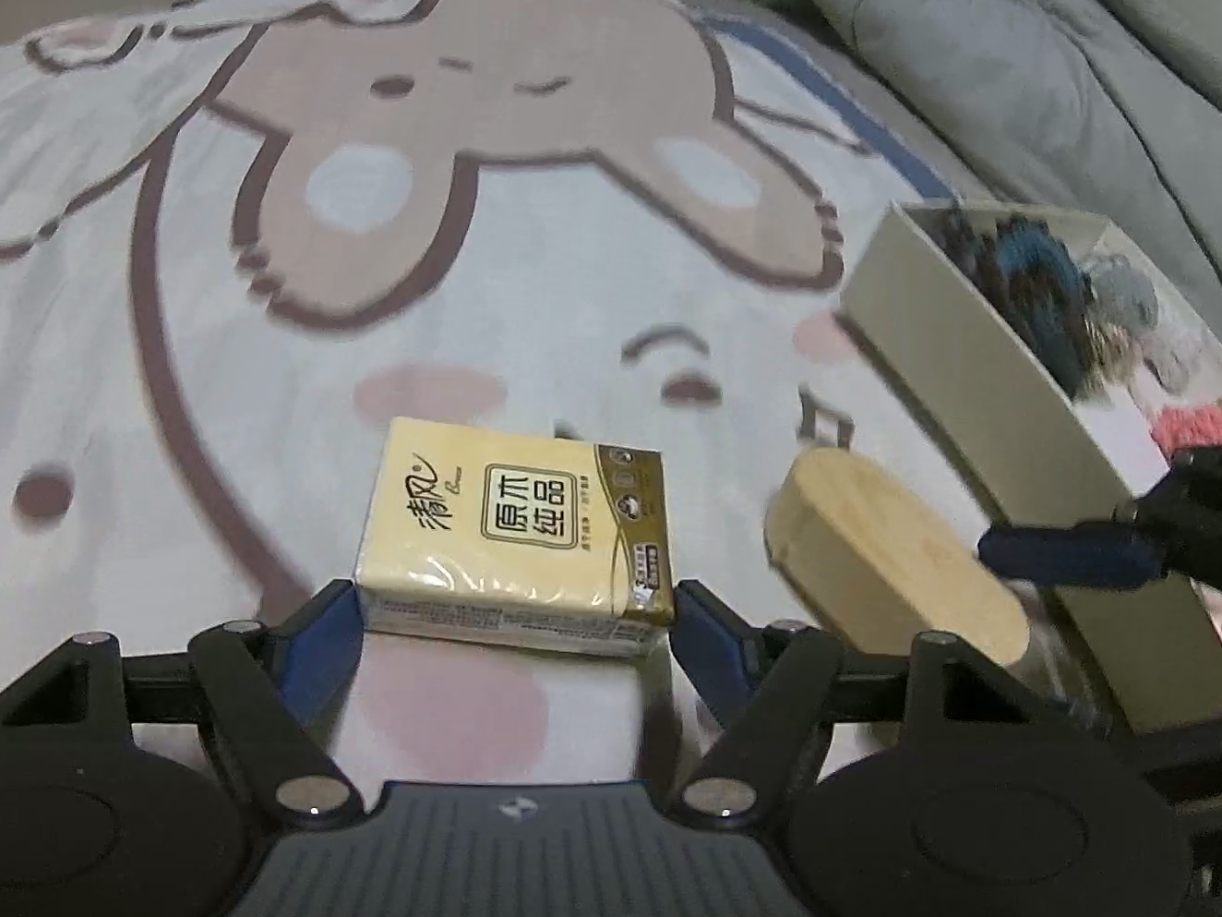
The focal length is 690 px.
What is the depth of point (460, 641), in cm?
15.9
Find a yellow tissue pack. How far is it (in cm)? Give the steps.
Location: (525, 541)
Edge pixels: (366, 521), (669, 559)
Apparent size = √((669 − 366)² + (559 − 521)²) = 305 px
Real size ≈ 6.6 cm
Depth = focal length × real size / apparent size = 690 × 6.6 / 305 = 14.9 cm
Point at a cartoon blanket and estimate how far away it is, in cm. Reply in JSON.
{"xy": [120, 295], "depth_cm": 21.6}
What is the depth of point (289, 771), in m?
0.064
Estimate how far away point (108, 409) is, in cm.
18.7
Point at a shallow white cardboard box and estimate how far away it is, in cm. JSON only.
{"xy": [971, 337], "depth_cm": 20.0}
